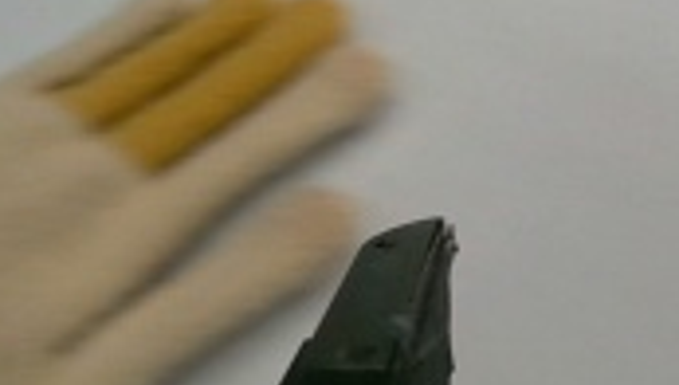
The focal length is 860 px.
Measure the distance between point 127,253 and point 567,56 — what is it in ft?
0.365

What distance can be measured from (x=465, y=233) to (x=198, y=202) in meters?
0.059

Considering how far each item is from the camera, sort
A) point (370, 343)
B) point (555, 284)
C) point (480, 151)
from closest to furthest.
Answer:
point (370, 343)
point (555, 284)
point (480, 151)

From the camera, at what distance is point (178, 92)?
218mm

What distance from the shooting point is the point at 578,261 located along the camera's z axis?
6.84 inches

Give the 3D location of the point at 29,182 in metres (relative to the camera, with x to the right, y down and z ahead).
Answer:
(-0.064, -0.002, 0.201)

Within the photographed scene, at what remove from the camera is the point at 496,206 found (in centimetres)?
18.7

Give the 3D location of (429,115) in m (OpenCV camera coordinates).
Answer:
(0.022, -0.018, 0.209)

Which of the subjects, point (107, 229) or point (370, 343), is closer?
point (370, 343)

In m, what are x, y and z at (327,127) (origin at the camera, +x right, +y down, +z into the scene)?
(-0.002, -0.015, 0.209)

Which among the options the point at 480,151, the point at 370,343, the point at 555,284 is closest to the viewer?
the point at 370,343

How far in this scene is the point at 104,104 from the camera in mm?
216

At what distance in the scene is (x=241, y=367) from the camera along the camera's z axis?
180mm

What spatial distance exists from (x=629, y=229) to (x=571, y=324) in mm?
26

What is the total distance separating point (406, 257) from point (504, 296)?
0.086 m

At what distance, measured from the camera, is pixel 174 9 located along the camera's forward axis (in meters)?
0.236

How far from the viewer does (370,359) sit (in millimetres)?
75

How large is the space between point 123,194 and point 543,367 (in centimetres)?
9.8

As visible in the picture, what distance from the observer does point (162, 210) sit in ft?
0.643

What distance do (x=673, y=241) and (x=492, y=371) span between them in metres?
0.048

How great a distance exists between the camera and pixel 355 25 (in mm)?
234

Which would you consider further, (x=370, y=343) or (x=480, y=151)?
(x=480, y=151)
